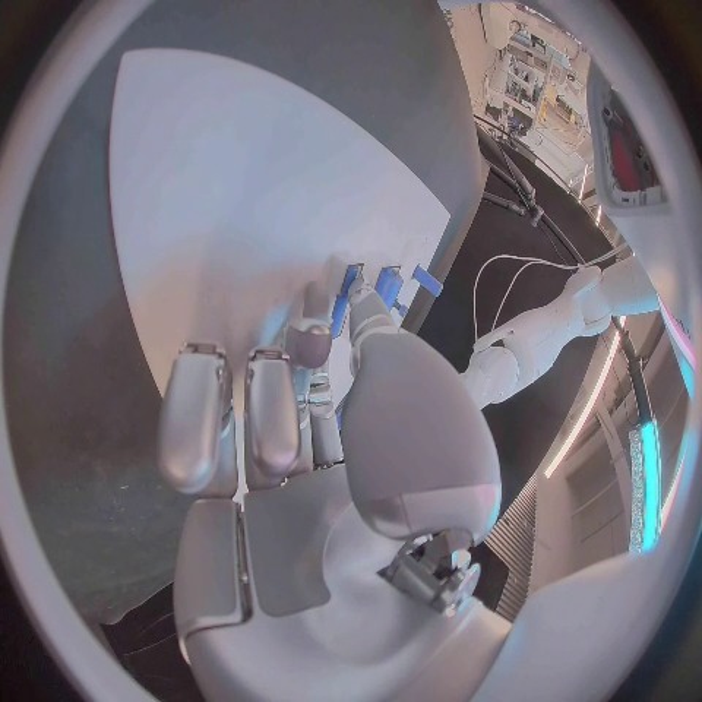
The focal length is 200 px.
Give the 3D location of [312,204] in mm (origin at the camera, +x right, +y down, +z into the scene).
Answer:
(-16, -60, 90)

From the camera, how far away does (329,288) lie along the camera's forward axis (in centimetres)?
13.8

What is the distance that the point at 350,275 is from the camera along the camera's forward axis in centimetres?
13.0

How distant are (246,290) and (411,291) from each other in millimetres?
290

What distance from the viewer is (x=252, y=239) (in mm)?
77

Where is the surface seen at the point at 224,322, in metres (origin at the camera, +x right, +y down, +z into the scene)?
(-0.059, -0.011, 0.087)

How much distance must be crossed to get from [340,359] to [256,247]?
15.0 cm

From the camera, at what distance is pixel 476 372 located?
1.074 ft

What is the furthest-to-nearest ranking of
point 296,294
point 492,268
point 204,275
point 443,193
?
point 492,268
point 443,193
point 296,294
point 204,275

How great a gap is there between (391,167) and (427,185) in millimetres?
84

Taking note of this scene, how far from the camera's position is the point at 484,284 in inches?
23.26

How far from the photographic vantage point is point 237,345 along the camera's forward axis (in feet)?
0.331

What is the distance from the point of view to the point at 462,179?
24.5cm

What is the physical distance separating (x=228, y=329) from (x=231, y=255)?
0.032 metres

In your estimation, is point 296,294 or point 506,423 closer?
point 296,294

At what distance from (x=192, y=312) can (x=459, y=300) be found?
2.605ft

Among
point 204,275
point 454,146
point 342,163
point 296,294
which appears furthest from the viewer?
point 454,146

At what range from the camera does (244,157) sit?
0.055 m

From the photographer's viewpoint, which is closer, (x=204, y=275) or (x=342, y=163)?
(x=204, y=275)

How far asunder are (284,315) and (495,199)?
0.766 m

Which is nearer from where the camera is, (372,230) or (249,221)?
(249,221)

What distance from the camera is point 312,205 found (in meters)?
0.091

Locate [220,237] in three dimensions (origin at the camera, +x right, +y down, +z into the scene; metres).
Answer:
(-0.050, -0.036, 0.065)
